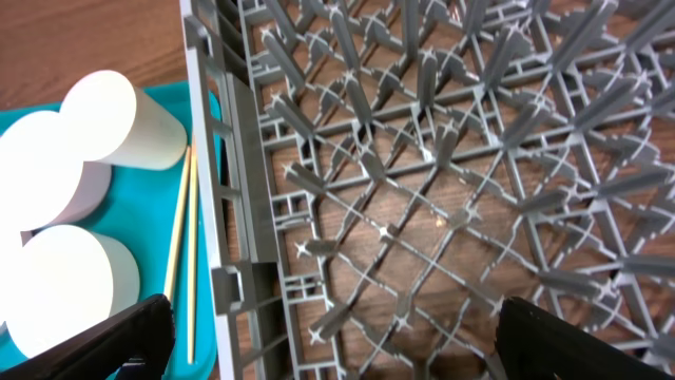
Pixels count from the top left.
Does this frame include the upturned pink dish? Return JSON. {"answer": false}
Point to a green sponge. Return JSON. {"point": null}
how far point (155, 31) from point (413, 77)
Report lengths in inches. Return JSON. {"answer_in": 12.0}
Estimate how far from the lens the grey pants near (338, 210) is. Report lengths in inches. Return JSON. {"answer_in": null}
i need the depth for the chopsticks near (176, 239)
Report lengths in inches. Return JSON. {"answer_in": 12.9}
